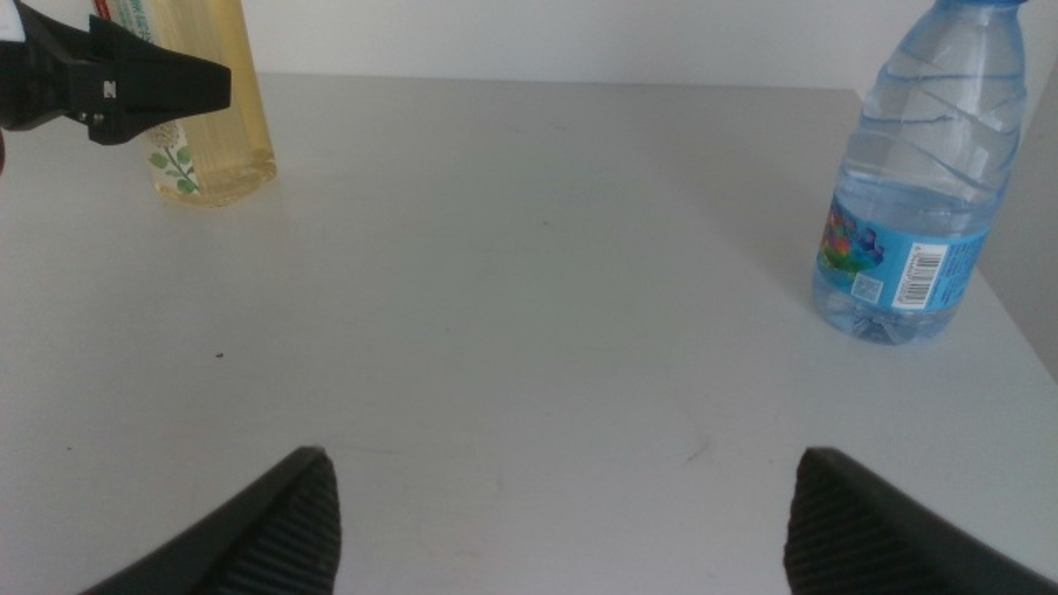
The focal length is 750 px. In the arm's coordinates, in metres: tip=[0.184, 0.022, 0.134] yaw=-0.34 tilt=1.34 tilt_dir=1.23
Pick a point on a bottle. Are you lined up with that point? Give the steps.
Bottle: pixel (931, 151)
Spot straight below the gripper: below the picture
Error right in the picture ≈ 0.149 m
Error up in the picture ≈ 0.195 m
Picture right, in the arm's axes = (cos(yaw), sin(yaw)) = (cos(-0.34), sin(-0.34)) = (0.943, -0.333)
Picture up, in the arm's axes = (-sin(yaw), cos(yaw)) = (0.333, 0.943)
Move = error right × picture right + error up × picture up = 0.149 × (0.943, -0.333) + 0.195 × (0.333, 0.943) = (0.205, 0.134) m
New position = tip + move = (0.184, 0.022) + (0.205, 0.134) = (0.389, 0.156) m
Length of the move = √(0.205² + 0.134²) = 0.245 m
Lined up (within 0.02 m)? 0.245 ≥ 0.02, so no
